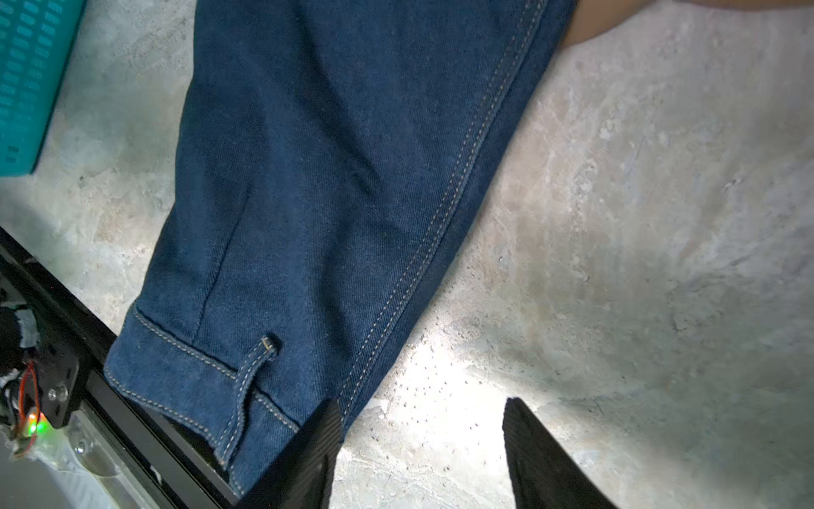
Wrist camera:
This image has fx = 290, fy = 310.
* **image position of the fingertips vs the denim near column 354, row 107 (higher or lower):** lower
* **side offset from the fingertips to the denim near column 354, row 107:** 32 millimetres left
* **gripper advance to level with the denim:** 118 millimetres
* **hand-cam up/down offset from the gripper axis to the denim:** 85 millimetres up
